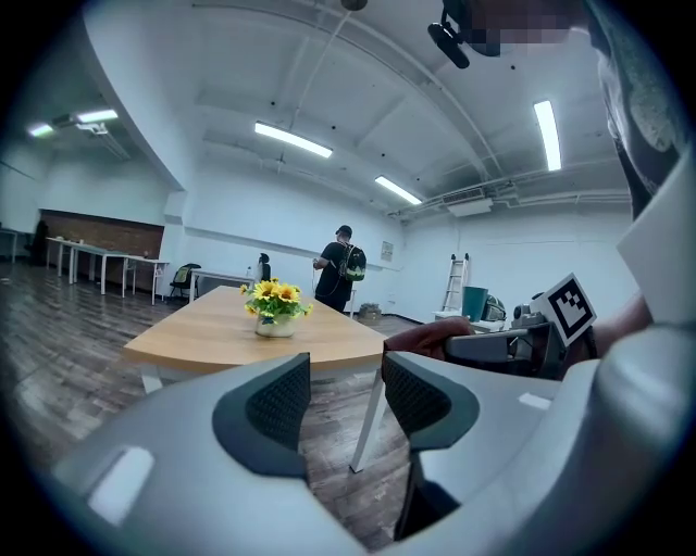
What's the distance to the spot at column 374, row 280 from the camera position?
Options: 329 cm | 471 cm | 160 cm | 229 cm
471 cm
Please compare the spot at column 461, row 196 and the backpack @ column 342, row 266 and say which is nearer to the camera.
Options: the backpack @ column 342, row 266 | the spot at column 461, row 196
the backpack @ column 342, row 266
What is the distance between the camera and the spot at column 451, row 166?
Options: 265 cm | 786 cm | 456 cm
265 cm
